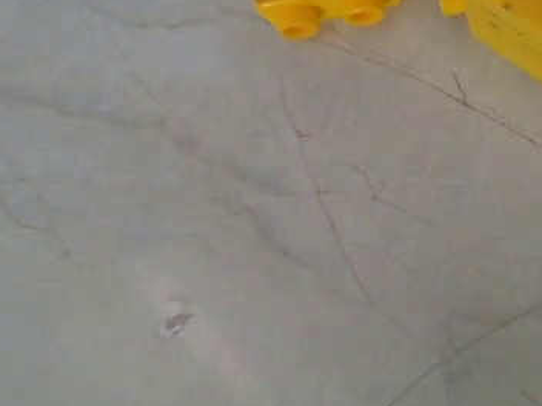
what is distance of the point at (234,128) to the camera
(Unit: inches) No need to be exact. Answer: 6 in
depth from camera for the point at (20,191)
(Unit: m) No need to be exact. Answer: 0.18 m
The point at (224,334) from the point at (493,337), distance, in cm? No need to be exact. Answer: 7 cm
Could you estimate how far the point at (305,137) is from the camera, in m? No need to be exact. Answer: 0.15 m
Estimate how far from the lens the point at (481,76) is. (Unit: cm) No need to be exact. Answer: 13 cm
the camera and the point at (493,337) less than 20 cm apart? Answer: Yes
